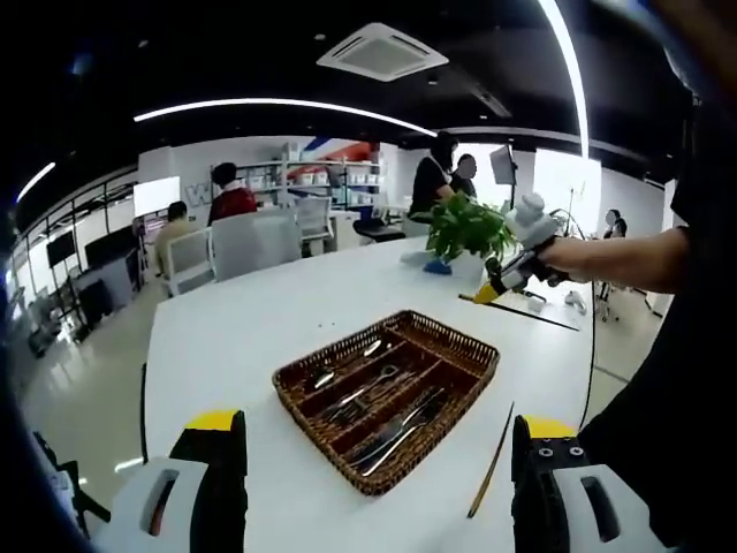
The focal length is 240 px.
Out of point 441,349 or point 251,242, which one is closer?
point 441,349

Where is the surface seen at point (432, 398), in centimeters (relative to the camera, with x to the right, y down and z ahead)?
(8.7, 17.2, 38.1)

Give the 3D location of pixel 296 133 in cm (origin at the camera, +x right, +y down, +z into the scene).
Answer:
(-166.3, -320.9, 373.2)

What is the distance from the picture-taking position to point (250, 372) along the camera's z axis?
417mm

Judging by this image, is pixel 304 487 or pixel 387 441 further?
pixel 387 441

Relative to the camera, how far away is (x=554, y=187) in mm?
3612

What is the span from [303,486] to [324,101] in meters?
4.62

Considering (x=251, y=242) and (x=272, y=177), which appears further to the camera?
(x=272, y=177)

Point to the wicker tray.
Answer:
(461, 366)

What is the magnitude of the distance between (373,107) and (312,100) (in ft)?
3.95

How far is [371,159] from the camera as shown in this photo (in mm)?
5021

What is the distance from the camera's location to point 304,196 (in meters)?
4.25

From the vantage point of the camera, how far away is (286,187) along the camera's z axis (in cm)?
398.4

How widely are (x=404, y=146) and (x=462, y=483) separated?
663.2cm

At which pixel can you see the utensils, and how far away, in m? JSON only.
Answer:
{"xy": [386, 429], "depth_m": 0.324}

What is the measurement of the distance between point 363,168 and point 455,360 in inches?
215.19

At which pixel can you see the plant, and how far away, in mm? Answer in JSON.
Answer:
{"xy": [466, 225], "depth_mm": 768}

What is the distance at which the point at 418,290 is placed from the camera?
802 mm

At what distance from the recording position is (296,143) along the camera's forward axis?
3866 mm

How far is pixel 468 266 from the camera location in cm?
88.6
